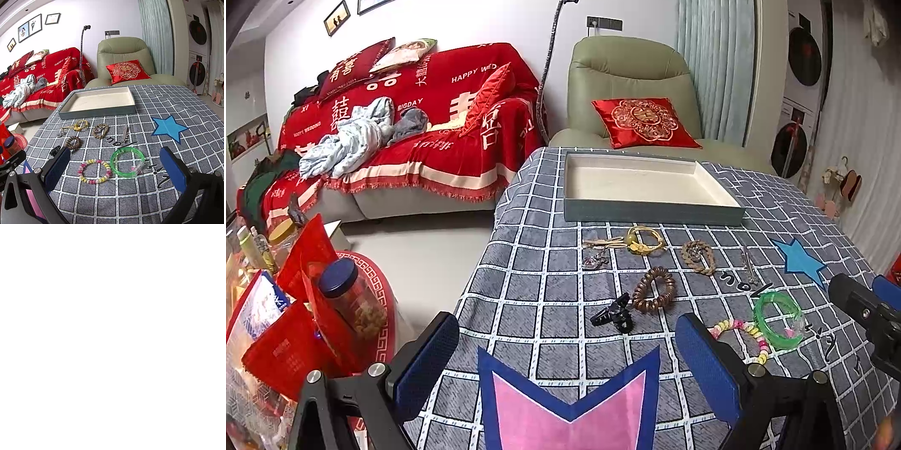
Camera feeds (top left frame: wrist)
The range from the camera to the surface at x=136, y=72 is 1057 millimetres.
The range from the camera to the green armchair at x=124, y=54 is 1284 millimetres.
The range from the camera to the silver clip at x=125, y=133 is 290 millimetres.
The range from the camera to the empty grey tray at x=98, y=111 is 364 millimetres.
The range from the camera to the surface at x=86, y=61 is 1569 millimetres.
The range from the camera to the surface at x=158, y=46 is 1125 millimetres.
